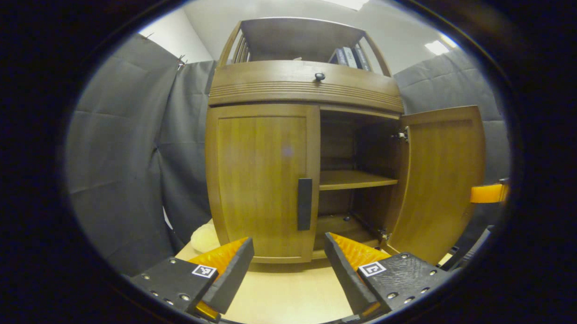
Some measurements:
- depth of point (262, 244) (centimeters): 35.7
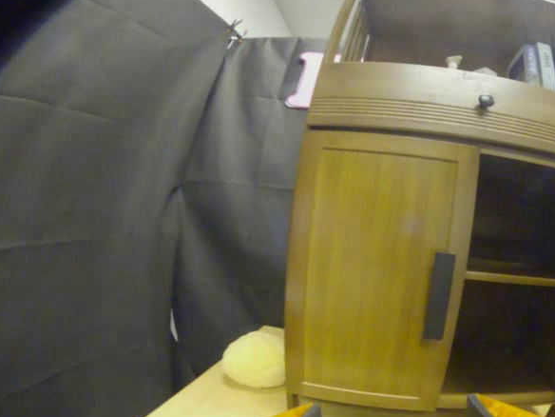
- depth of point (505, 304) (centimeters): 59.3
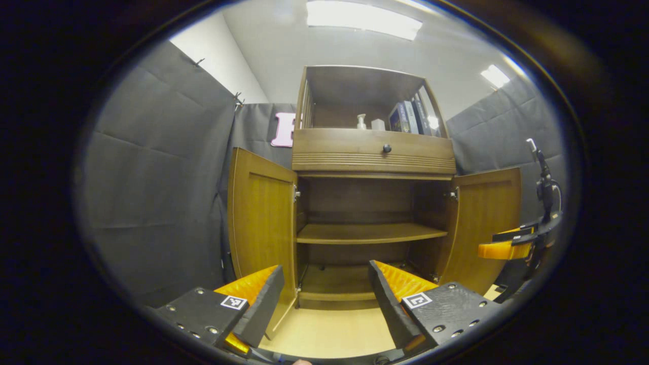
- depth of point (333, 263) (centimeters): 57.0
